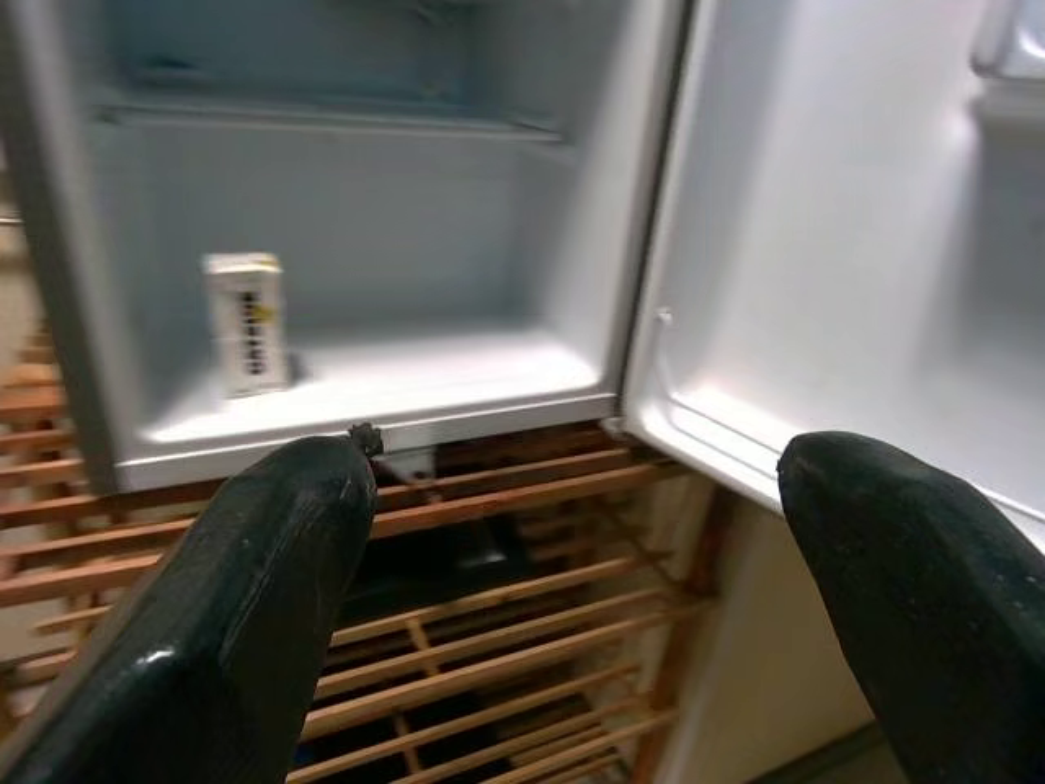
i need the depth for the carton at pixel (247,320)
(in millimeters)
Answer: 446 mm
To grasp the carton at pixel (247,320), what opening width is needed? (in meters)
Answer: 0.045 m
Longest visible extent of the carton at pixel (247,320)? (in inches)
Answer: 3.9 in
